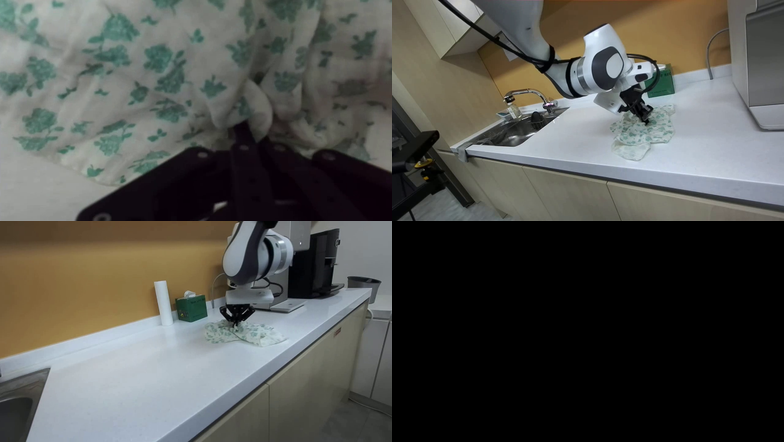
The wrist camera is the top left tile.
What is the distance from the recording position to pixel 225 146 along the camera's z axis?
156 millimetres

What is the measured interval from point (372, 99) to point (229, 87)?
0.259 ft

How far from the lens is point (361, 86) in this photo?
0.489ft

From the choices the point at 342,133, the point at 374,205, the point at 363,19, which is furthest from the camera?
the point at 342,133

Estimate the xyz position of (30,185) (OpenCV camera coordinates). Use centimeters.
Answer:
(-10.3, 4.6, 18.6)

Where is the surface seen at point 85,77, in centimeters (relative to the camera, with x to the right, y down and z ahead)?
(-5.2, -1.6, 14.2)

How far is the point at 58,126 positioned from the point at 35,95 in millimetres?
19

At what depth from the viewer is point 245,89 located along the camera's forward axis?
0.14 meters

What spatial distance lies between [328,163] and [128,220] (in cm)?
7.8

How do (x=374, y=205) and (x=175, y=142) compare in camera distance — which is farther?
(x=175, y=142)

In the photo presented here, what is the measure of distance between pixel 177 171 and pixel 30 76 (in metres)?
0.08

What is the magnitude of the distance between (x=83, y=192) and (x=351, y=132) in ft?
0.55

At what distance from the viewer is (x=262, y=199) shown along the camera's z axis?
0.09 m

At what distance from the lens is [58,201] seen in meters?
0.20

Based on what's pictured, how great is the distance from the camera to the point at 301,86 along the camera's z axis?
0.14 m

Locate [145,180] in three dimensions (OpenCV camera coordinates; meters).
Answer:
(-0.017, 0.024, 0.104)

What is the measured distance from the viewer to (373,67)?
14.4 cm

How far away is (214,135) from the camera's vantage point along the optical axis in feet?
0.52

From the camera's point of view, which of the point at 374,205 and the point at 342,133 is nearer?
the point at 374,205

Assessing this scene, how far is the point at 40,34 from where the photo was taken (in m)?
0.13

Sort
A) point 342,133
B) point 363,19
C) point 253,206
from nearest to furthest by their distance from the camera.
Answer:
1. point 253,206
2. point 363,19
3. point 342,133

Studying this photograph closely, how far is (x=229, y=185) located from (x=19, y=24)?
11.0 cm

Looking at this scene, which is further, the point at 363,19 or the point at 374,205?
the point at 363,19
